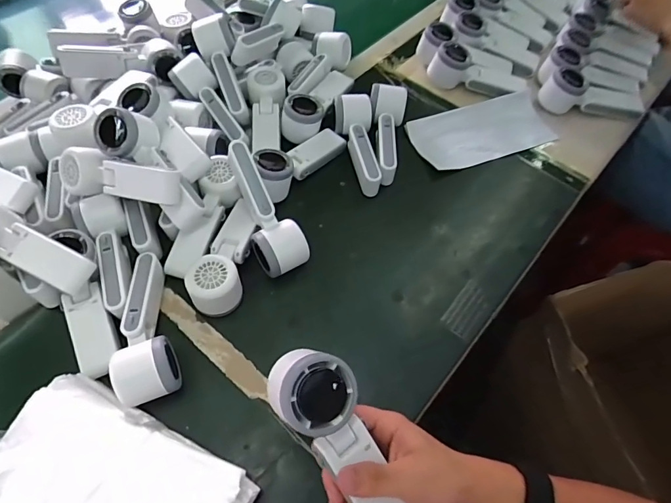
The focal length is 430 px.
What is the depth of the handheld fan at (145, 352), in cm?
46.2
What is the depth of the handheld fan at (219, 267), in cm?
51.7
